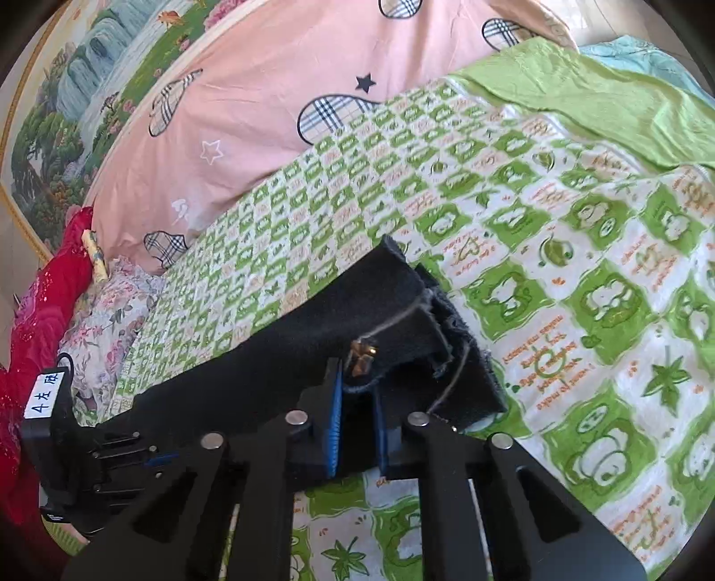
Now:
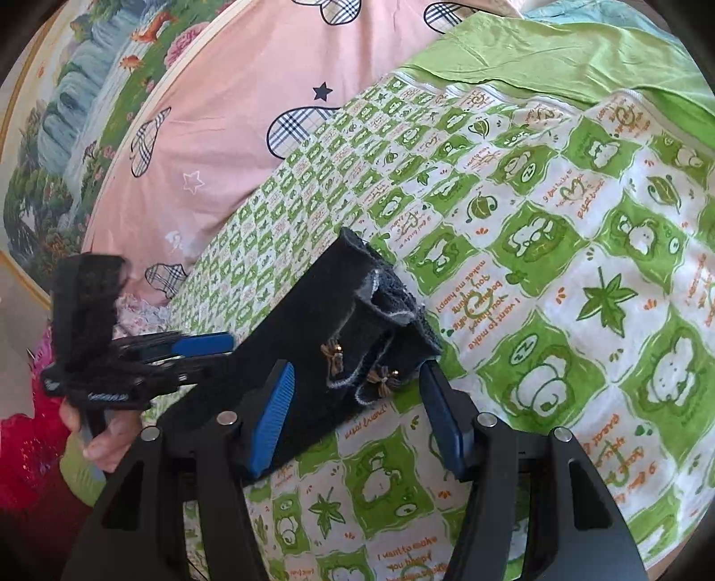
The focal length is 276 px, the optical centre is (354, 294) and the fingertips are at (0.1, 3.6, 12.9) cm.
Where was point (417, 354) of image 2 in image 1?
[481, 410]
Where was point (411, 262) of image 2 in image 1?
[472, 296]
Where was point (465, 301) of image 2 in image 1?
[536, 356]
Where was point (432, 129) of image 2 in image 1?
[489, 148]
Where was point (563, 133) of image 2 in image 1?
[642, 194]
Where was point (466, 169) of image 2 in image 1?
[532, 201]
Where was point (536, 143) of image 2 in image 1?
[614, 196]
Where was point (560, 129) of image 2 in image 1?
[638, 189]
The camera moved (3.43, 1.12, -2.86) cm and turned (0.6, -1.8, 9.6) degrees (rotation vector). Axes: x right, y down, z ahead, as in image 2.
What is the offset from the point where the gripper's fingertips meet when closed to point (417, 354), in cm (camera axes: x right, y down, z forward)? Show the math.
Same point in image 1: (481, 410)
Lens distortion: too large to triangulate
Depth by eye: about 11.9 cm
Right of the camera = (x - centre x) * depth / focal length = (417 - 354) * 11.9 / 276 = 2.7 cm
Down from the camera = (y - centre y) * depth / focal length = (354 - 294) * 11.9 / 276 = 2.6 cm
Offset = (right, down, depth) - fingertips = (2.7, 2.6, 11.9) - (0.1, 3.6, 12.9) = (2.6, -1.0, -1.0) cm
Is that point where the fingertips would close? maybe
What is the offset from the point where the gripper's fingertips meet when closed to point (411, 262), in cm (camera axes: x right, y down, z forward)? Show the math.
Same point in image 1: (472, 296)
Lens distortion: too large to triangulate
Depth by eye: about 17.2 cm
Right of the camera = (x - centre x) * depth / focal length = (411 - 354) * 17.2 / 276 = 3.6 cm
Down from the camera = (y - centre y) * depth / focal length = (262 - 294) * 17.2 / 276 = -2.0 cm
Offset = (right, down, depth) - fingertips = (3.6, -2.0, 17.2) - (0.1, 3.6, 12.9) = (3.5, -5.6, 4.3) cm
Is that point where the fingertips would close? no
